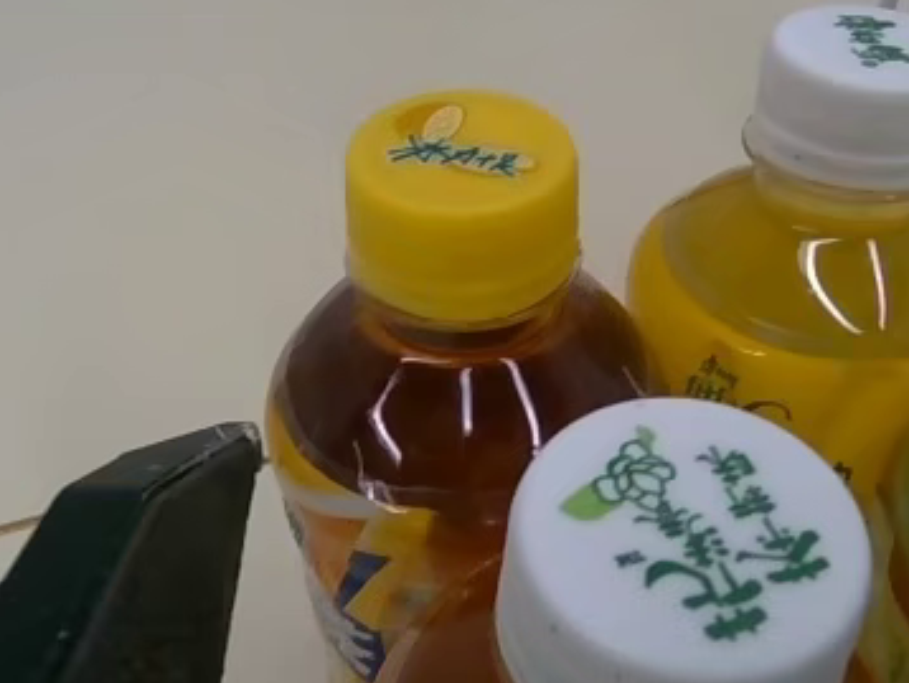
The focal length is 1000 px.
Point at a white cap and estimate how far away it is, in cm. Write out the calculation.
Pixel: (679, 618)
Opposite edges: (509, 539), (849, 652)
Apparent size = sqrt((849 - 509)^2 + (652 - 539)^2) = 358 px
Real size ≈ 2.5 cm
Distance = focal length * real size / apparent size = 1000 * 2.5 / 358 = 7.0 cm
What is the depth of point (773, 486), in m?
0.078
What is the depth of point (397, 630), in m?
0.147
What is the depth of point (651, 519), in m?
0.076
